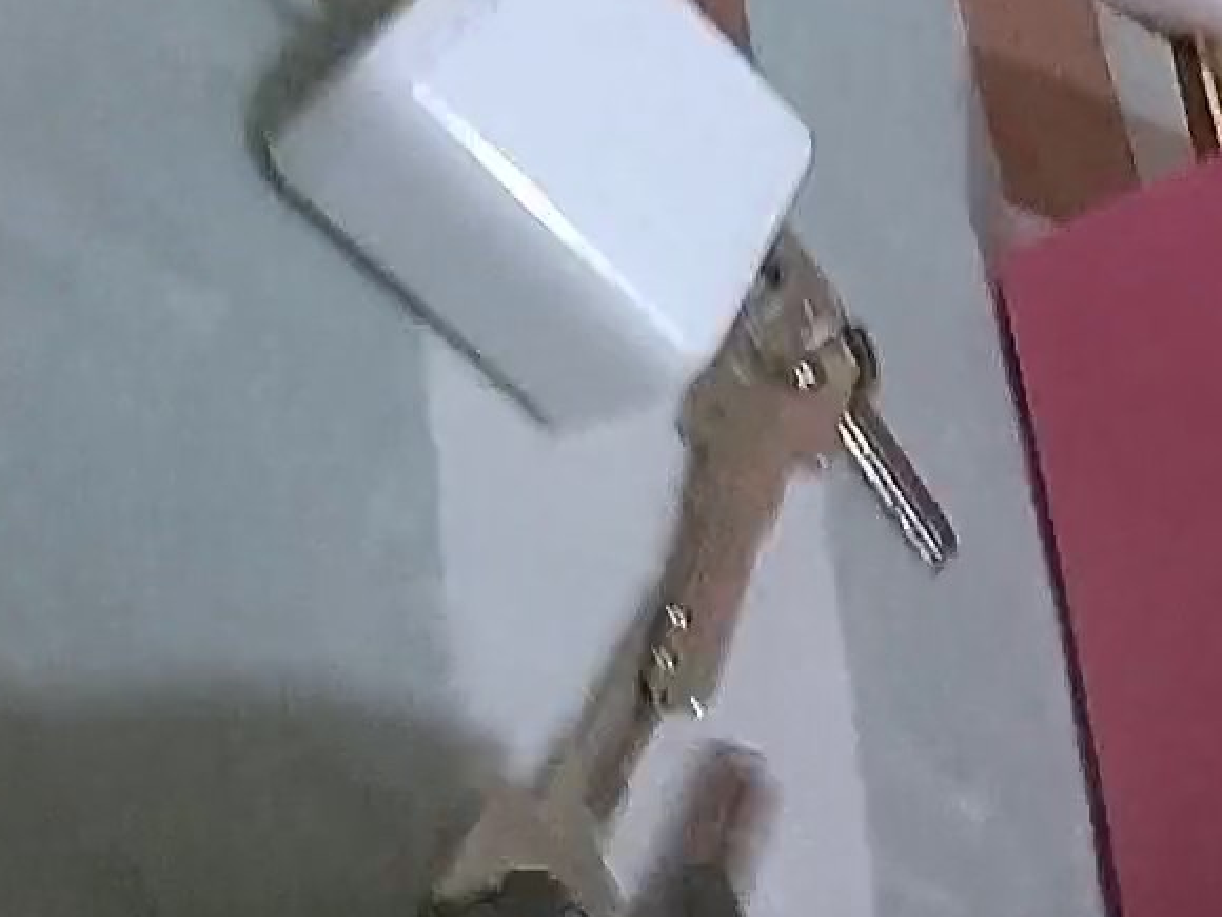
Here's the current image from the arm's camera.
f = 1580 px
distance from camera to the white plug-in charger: 17.7 centimeters
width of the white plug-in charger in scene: 5.5 centimeters
